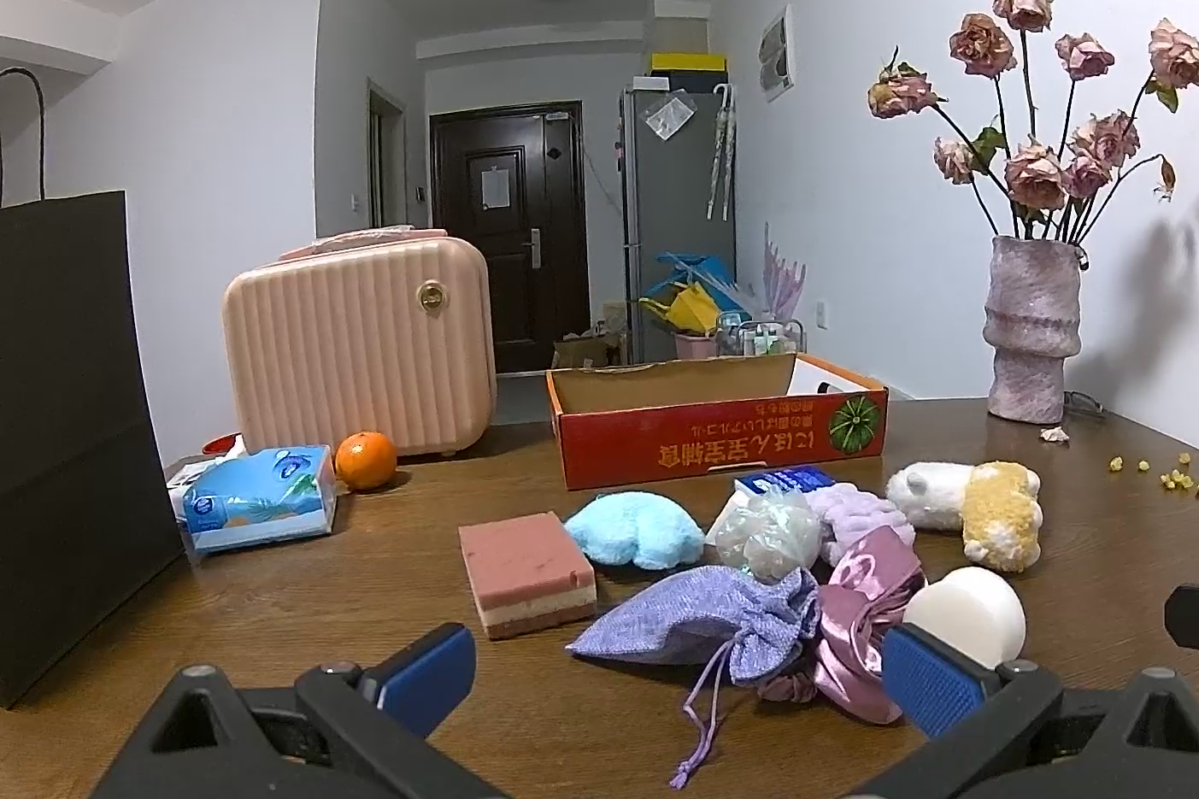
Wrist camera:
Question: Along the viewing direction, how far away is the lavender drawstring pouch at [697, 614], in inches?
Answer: 11.5 inches

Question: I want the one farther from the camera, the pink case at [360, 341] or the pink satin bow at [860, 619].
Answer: the pink case

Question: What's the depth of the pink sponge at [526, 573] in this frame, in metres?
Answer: 0.367 metres

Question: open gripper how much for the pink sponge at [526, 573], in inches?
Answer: 2.8 inches

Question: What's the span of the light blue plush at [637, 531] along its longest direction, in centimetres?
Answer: 9.5 centimetres

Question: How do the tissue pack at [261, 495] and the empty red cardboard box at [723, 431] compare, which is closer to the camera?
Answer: the tissue pack

